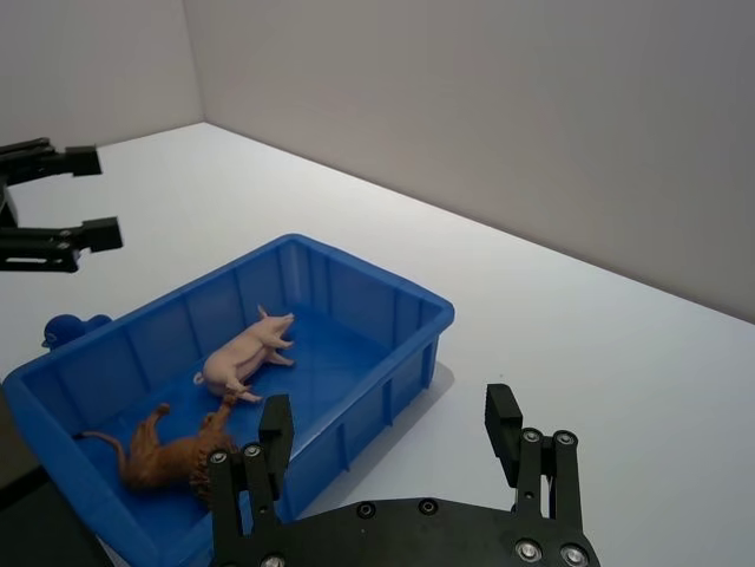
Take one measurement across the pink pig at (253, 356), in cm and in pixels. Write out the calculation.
True span ≈ 9.1 cm
Edge pixels: (219, 395), (292, 314)
Span in pixels = √((292 - 219)² + (395 - 314)²) = 109 px
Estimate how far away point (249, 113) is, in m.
0.826
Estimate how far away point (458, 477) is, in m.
0.305
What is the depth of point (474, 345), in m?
0.409
